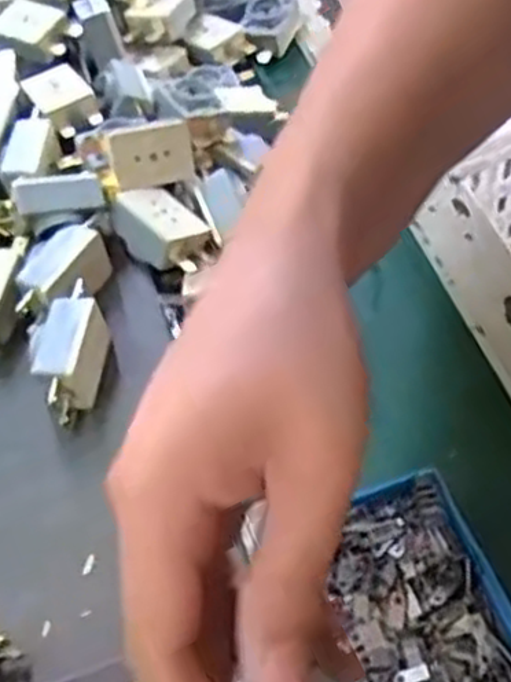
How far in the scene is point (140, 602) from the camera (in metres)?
0.22

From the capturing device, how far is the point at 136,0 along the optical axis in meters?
0.52

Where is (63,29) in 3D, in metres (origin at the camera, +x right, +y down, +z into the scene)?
(-0.103, -0.168, 0.497)

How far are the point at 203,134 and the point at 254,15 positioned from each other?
5.31 inches

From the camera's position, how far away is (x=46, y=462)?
363 mm

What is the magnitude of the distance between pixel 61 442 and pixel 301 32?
1.048 feet

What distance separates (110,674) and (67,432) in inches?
4.13

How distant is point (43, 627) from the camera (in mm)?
328

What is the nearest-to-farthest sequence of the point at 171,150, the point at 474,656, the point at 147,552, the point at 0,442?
the point at 147,552 < the point at 474,656 < the point at 0,442 < the point at 171,150

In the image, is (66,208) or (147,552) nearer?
(147,552)

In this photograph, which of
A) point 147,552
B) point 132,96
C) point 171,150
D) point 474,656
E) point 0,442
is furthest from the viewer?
point 132,96

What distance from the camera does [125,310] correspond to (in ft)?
1.33

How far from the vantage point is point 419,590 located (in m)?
0.34

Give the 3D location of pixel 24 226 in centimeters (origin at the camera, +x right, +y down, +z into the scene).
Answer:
(-9.9, -5.0, 40.2)

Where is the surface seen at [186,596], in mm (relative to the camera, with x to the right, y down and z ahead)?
(-16, 61, 228)

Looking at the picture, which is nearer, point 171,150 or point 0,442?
point 0,442

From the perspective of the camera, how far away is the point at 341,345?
244 mm

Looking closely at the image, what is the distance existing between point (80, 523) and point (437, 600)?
133 mm

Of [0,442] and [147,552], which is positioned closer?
[147,552]

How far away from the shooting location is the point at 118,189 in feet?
1.37

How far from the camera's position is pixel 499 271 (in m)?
0.44

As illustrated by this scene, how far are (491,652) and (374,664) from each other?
1.61 inches

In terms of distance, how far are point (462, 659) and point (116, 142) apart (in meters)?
0.25
